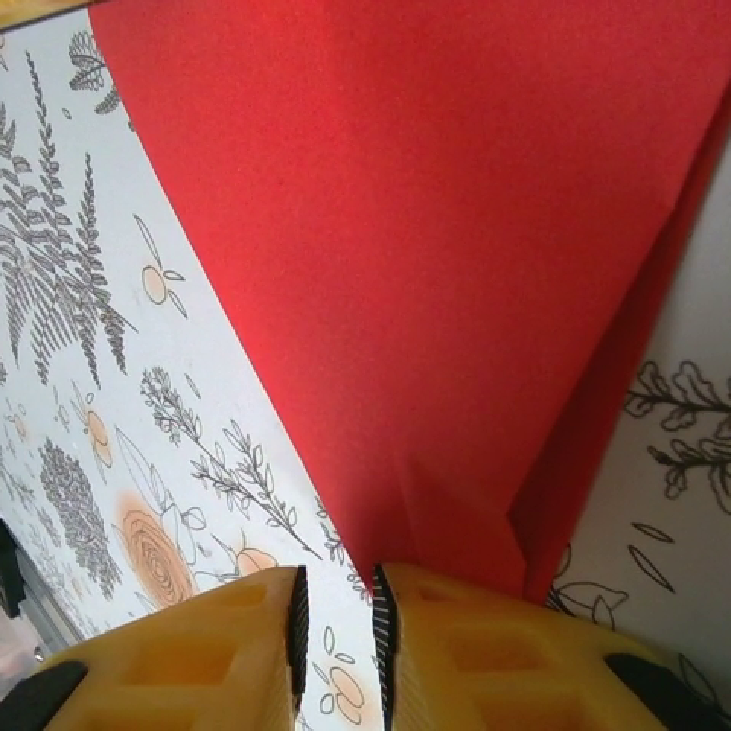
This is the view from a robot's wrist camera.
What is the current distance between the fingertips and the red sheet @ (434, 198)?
That's about 6 cm.
